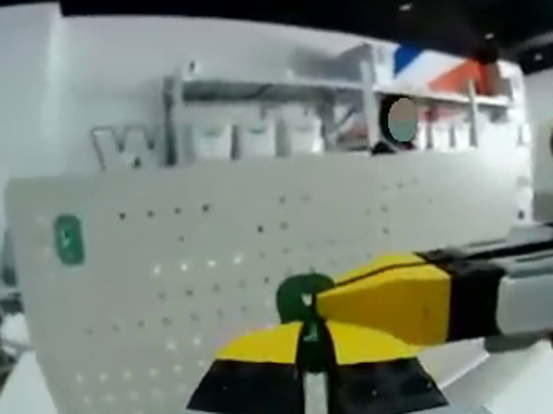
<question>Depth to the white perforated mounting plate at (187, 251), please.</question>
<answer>317 mm or so.</answer>
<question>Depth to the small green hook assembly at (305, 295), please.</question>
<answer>133 mm or so.</answer>
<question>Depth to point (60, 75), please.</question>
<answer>2247 mm or so.</answer>
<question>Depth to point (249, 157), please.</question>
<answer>2265 mm or so.</answer>
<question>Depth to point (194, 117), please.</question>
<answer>2684 mm or so.</answer>
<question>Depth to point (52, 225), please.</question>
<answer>267 mm or so.</answer>
